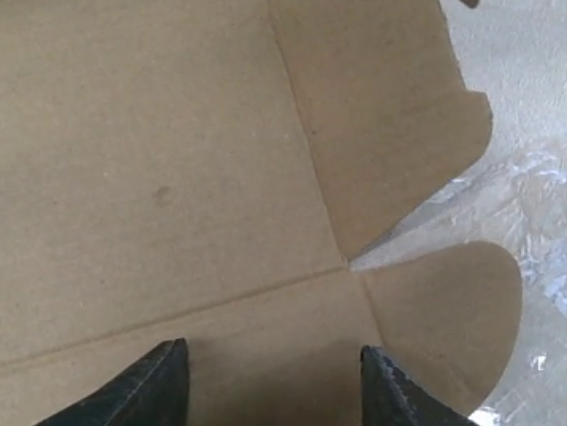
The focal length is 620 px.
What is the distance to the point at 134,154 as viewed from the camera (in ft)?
0.52

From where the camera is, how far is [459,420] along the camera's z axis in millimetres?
95

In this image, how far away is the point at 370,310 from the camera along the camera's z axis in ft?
0.51

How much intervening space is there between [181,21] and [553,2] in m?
0.11

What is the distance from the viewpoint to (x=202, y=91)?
16.4 centimetres

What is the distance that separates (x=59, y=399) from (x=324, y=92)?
0.331 feet

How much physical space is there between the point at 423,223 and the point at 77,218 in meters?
0.09

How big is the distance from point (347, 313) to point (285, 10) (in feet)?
0.27

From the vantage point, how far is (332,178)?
162mm

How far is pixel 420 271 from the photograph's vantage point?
0.16 meters

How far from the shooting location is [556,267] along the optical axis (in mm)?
165

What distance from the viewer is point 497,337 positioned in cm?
15.7

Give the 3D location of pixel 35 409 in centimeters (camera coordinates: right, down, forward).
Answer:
(-5.8, 4.6, 14.4)

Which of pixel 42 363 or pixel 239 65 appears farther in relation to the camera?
pixel 239 65

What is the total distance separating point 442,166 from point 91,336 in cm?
9.9

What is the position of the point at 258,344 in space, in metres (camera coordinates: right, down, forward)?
(-0.006, 0.032, 0.151)

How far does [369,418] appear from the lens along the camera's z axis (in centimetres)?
12.9

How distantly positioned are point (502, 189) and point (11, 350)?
0.13 meters

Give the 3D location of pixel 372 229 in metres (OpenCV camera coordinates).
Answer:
(0.023, 0.004, 0.160)
